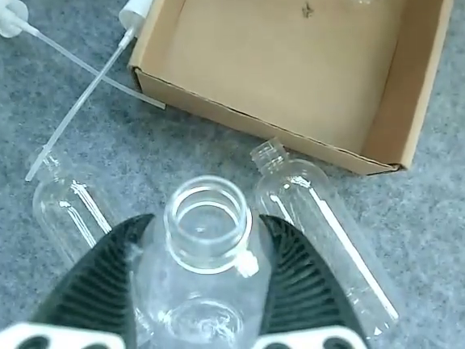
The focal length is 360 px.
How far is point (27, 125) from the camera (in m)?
0.217
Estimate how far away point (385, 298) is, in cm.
21.7
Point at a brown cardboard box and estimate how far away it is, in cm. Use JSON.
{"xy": [334, 81], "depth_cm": 23.5}
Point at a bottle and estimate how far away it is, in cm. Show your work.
Position in the image: (295, 191)
Opposite edges: (254, 149), (398, 317)
Span in the image = sqrt((398 - 254)**2 + (317 - 149)**2) = 221 px
True span ~ 13.1 cm
Distance from the camera = focal length * true span / span in the image = 360 * 13.1 / 221 = 21.3 cm
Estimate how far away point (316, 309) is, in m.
0.084
